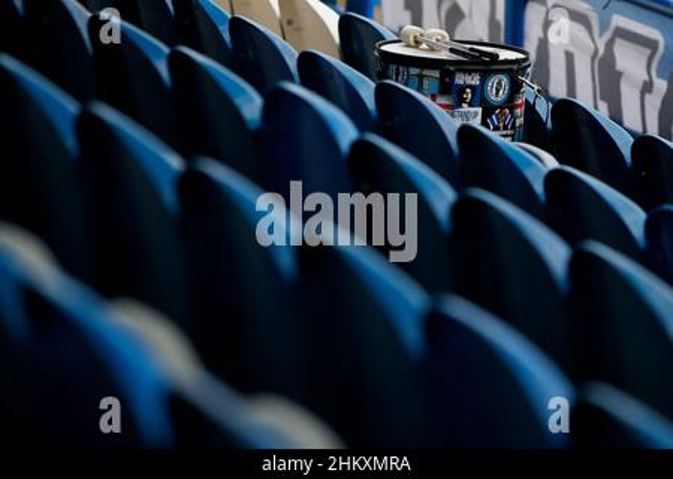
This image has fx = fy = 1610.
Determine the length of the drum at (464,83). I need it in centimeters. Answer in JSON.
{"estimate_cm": 39}
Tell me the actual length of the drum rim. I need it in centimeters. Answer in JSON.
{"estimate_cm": 39}
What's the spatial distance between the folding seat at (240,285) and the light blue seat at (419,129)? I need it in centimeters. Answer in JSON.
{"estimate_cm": 92}
